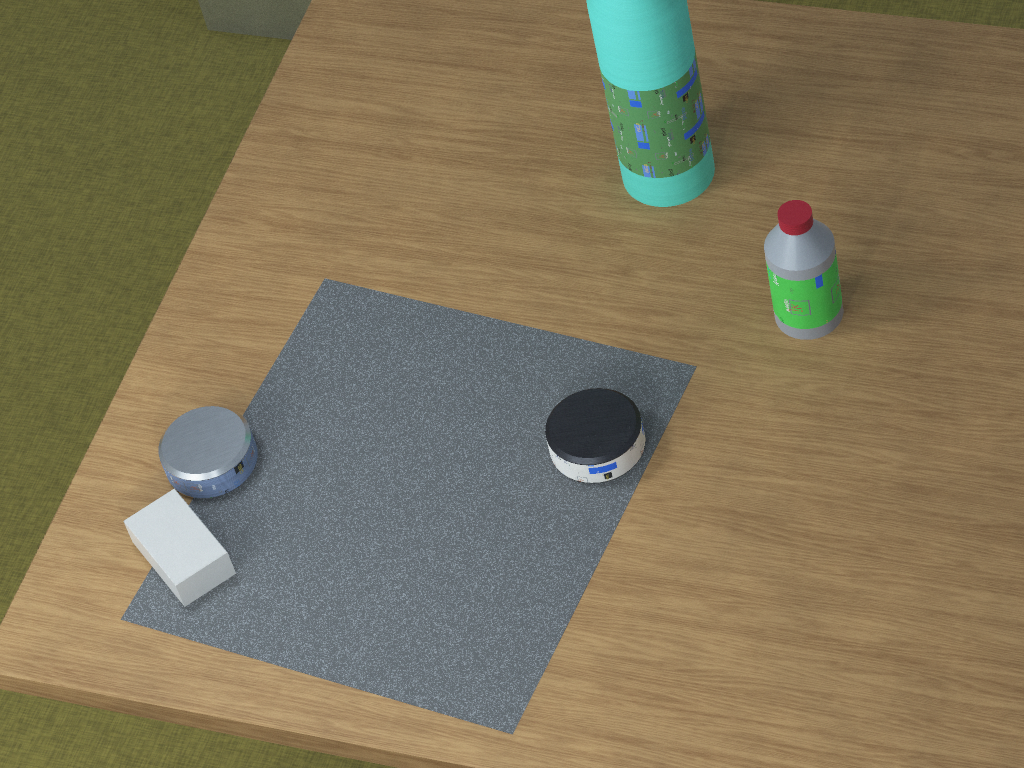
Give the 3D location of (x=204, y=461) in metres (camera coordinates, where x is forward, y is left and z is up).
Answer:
(2.722, 0.273, -0.069)

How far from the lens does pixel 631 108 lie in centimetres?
277.6

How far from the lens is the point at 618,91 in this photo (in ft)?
9.079

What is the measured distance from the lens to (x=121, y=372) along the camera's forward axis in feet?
13.375

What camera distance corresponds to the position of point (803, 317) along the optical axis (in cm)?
271.8

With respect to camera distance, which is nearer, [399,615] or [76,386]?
[399,615]

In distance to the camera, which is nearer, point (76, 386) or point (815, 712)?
point (815, 712)

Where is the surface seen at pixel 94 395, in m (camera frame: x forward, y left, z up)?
(4.059, 0.553, -0.015)

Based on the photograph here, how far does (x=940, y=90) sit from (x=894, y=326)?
29.3cm

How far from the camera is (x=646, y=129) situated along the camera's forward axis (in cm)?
279.2

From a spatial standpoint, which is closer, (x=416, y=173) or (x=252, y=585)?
(x=252, y=585)

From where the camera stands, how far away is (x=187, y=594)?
2.659 m

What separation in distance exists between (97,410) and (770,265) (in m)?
1.565

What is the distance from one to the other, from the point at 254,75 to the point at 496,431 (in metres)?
1.767

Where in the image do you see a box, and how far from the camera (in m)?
[179,547], 2.668 m

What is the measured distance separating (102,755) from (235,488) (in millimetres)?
1047

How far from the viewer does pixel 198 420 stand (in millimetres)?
2754

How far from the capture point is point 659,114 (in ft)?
9.109
